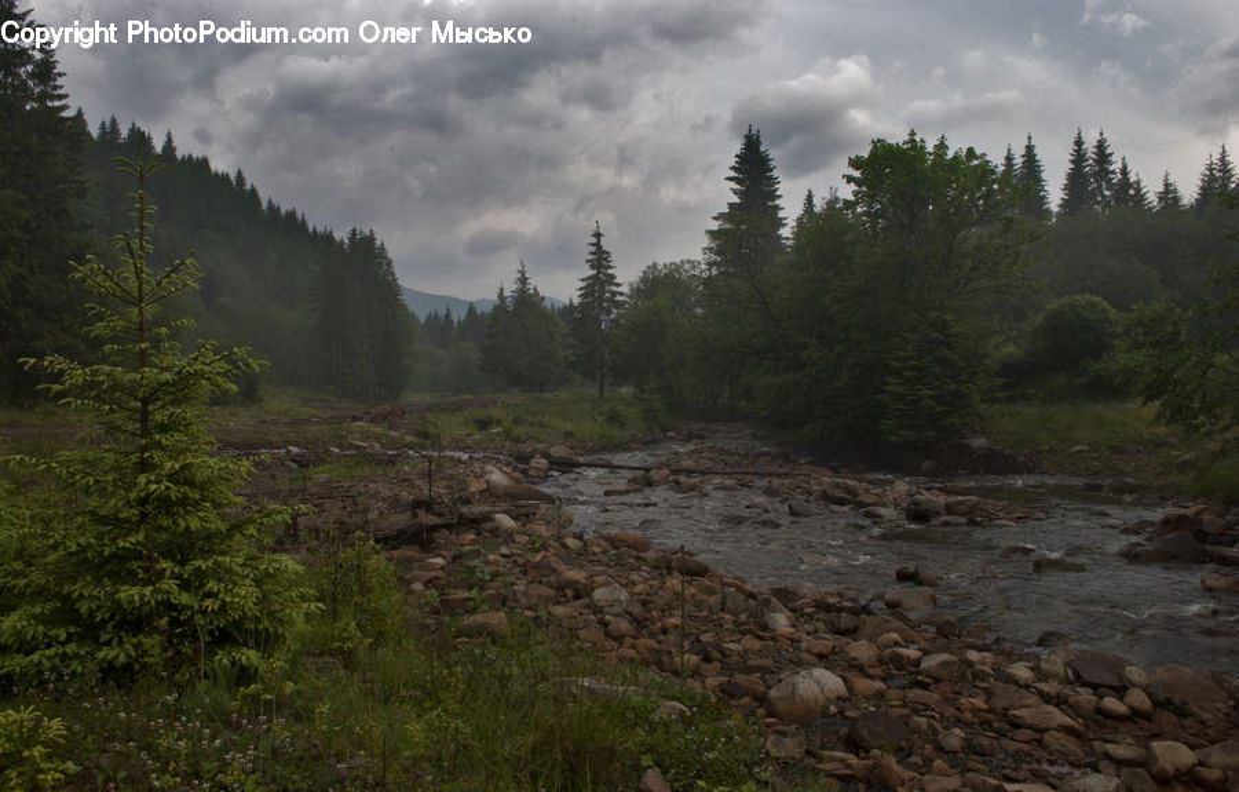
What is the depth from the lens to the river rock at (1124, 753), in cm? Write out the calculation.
Edges: (1101, 751), (1147, 756)
Real size across the view ≈ 37.0 cm
Apparent size = √((1147 - 1101)² + (756 - 751)²) = 46 px
Focal length ≈ 620 px
Depth = focal length · real size / apparent size = 620 · 37.0 / 46 = 498.7 cm
